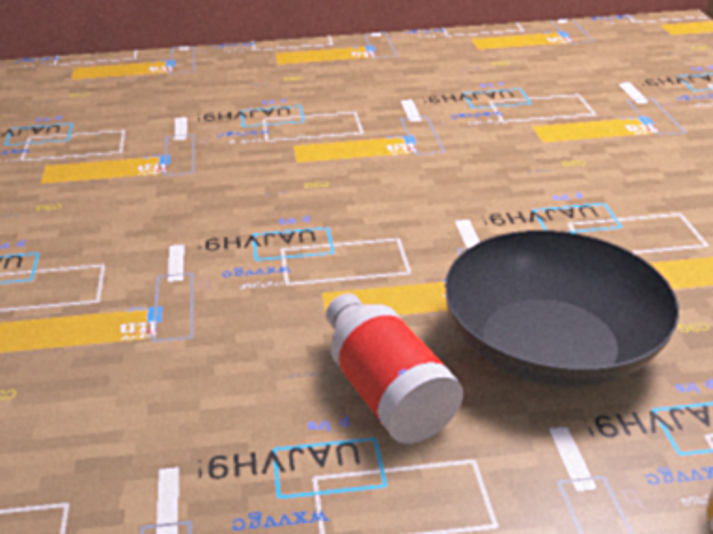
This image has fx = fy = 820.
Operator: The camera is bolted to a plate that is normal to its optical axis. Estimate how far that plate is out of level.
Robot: 54°.
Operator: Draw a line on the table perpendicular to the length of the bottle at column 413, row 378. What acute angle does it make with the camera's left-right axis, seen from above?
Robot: 28°.
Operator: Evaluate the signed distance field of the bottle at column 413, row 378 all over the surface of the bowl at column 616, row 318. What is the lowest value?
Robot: 1.2 in.
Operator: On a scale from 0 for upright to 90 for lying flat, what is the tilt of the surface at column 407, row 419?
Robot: 0°.
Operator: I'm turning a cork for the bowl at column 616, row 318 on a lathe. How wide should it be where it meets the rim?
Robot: 6.7 in.
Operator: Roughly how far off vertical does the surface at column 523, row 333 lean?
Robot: 90°.
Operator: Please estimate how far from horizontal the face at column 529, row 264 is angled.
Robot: 53°.
